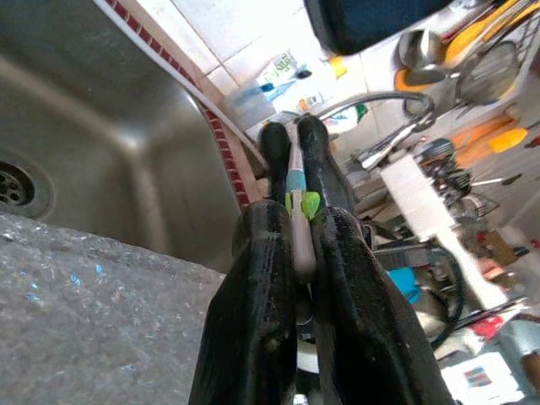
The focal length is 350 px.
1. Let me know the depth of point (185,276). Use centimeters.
Roughly 19.8 centimeters from the viewpoint.
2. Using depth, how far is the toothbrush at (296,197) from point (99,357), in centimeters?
Best guess: 9.5 centimeters.
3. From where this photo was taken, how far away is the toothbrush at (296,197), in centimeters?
It's about 11.3 centimeters away.
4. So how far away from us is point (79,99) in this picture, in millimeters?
The depth is 451 millimeters.
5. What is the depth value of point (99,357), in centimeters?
It's about 12.6 centimeters away.
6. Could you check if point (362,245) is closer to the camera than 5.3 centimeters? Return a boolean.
false
